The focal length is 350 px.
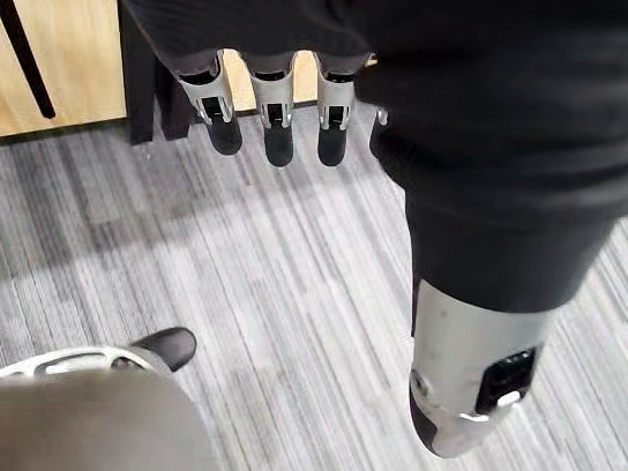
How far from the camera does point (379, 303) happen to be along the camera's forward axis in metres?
0.699

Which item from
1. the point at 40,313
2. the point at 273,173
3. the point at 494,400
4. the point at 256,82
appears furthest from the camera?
the point at 273,173

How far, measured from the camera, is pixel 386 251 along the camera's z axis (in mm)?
737

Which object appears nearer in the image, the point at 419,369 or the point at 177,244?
the point at 419,369

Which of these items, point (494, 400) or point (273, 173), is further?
point (273, 173)

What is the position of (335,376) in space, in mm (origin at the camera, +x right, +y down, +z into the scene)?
(39, 259, 631)

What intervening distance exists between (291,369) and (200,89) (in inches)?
21.97

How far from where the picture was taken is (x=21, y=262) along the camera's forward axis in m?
0.524

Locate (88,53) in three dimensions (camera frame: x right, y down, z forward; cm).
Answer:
(-28.2, -22.7, 44.5)

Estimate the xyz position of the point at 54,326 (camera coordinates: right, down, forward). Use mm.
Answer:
(-383, 134, 515)

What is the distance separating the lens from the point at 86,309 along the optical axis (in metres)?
0.533

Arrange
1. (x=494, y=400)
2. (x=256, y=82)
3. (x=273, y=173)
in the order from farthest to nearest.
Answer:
(x=273, y=173), (x=256, y=82), (x=494, y=400)

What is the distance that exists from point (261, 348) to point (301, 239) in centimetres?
21.5

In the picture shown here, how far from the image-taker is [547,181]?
0.051 m

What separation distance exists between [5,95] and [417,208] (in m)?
0.589

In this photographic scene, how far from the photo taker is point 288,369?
60.7cm

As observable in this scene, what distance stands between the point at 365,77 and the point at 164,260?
0.590 metres

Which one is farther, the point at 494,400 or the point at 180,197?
the point at 180,197

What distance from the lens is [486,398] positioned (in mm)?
69

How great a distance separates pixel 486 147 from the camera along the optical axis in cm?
5.2

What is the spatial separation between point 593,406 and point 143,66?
1103mm

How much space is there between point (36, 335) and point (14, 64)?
361mm

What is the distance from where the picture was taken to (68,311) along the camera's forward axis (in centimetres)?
52.5
